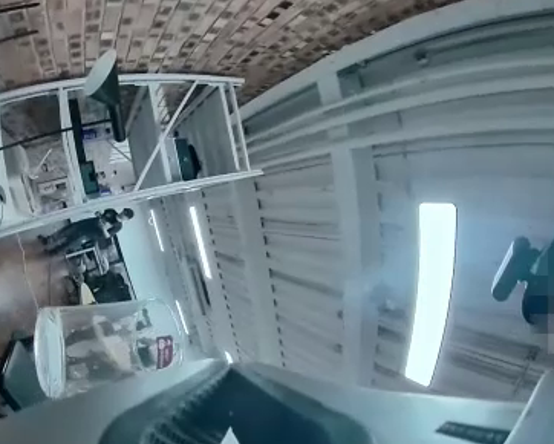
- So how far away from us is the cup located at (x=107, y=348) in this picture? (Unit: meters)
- 0.127m
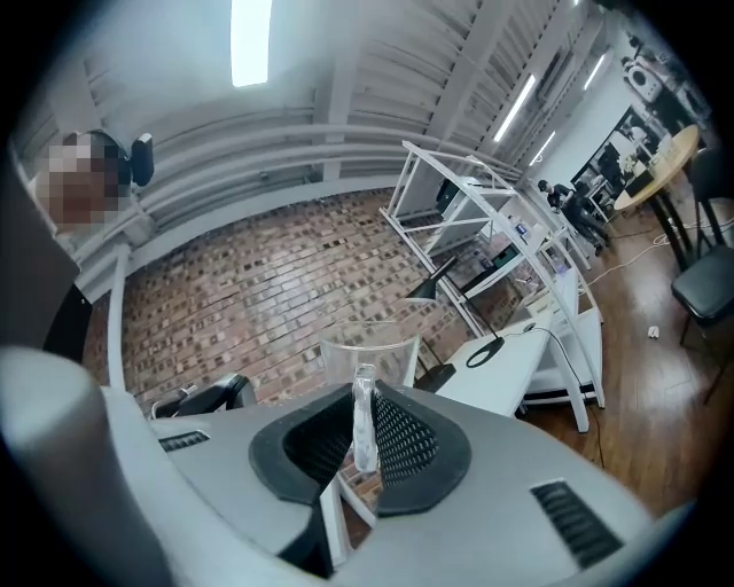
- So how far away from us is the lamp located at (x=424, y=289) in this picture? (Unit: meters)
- 0.812m
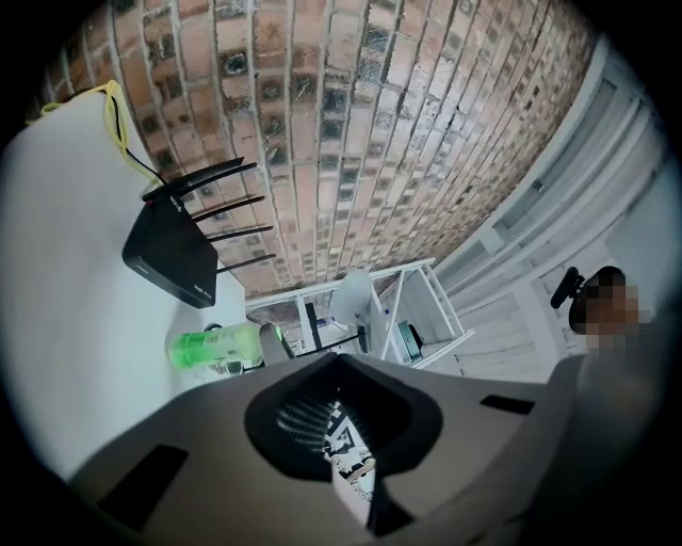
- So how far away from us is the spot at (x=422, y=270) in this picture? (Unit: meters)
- 1.180m
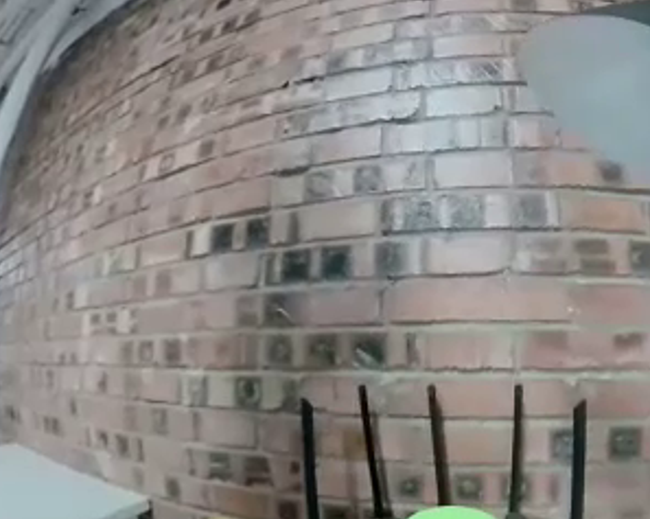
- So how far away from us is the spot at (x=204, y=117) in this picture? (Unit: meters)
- 0.756m
